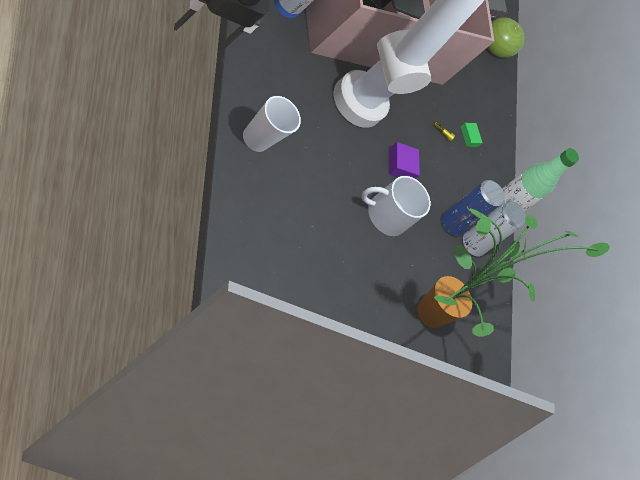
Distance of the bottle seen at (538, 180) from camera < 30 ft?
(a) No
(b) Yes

b

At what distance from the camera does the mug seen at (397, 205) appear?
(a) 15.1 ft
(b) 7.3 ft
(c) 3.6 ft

a

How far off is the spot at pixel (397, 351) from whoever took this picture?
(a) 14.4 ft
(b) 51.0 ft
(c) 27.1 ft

a

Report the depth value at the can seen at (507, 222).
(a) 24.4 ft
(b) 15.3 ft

b

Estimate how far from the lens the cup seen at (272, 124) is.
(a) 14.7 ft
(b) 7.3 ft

a

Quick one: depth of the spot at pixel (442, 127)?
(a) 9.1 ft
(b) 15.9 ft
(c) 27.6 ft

b

